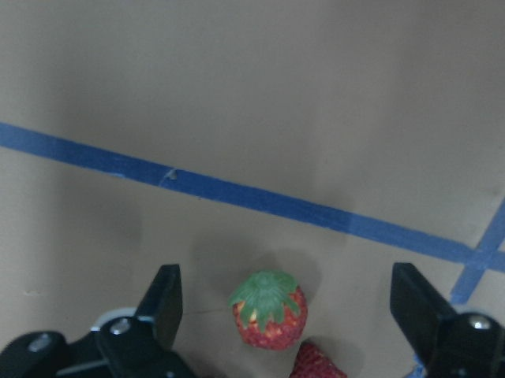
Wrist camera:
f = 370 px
How far apart sideways are the gripper tips and the gripped strawberry near 269,303, and in what direction, in cm? Answer: Should be 0.7 centimetres to the left.
